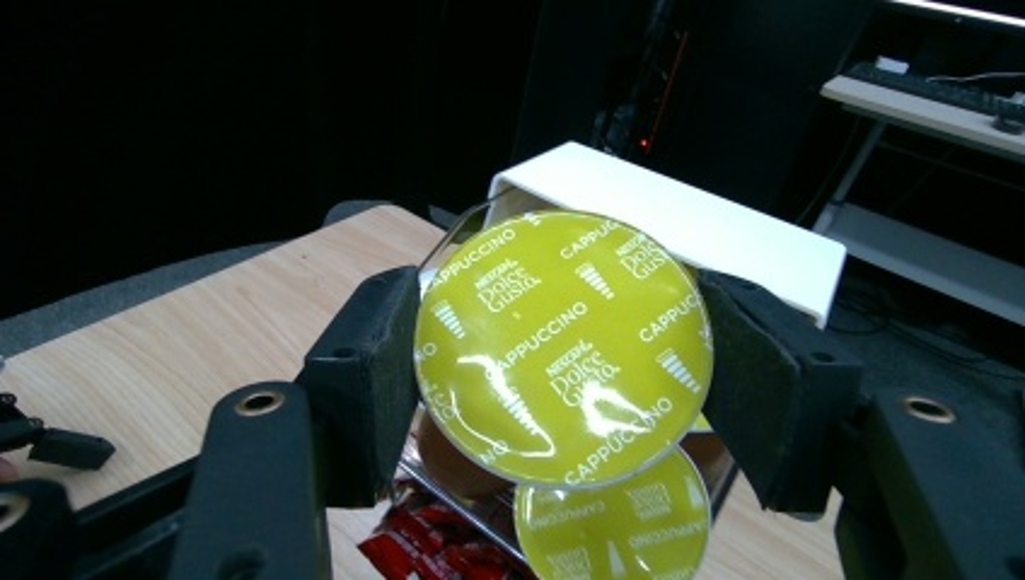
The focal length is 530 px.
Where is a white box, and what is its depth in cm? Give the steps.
Location: (721, 235)
Endpoints: (502, 174), (836, 278)
Apparent size = sqrt((836 - 502)^2 + (278 - 174)^2) = 350 px
True size: about 13.5 cm
Distance = focal length * true size / apparent size = 530 * 13.5 / 350 = 20.4 cm
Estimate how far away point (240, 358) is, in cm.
44.1
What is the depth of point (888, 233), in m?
1.52
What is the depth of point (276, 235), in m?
1.46
